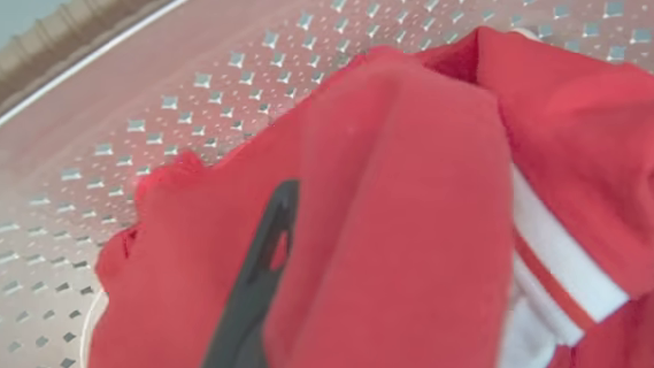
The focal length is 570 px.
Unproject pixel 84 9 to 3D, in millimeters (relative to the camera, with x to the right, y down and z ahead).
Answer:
(-56, -40, 127)

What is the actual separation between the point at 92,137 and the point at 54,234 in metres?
0.049

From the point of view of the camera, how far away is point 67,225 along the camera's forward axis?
19.0 centimetres

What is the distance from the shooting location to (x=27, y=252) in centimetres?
18.5

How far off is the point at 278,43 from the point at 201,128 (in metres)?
0.041

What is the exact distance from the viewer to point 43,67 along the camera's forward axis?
131 mm

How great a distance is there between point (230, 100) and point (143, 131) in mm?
30

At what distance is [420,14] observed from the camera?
0.644 ft

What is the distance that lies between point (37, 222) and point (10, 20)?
0.177m

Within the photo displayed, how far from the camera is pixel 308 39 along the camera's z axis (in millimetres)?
181

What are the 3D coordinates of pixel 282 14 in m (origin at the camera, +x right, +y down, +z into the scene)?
(-0.013, -0.050, 0.162)

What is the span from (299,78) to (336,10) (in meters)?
0.031

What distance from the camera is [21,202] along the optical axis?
165 millimetres

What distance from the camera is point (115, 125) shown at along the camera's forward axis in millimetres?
163

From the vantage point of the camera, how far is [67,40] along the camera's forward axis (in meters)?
0.129

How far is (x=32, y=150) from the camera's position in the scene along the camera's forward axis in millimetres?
150

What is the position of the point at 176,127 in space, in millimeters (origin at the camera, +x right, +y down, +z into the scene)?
(-49, -19, 182)
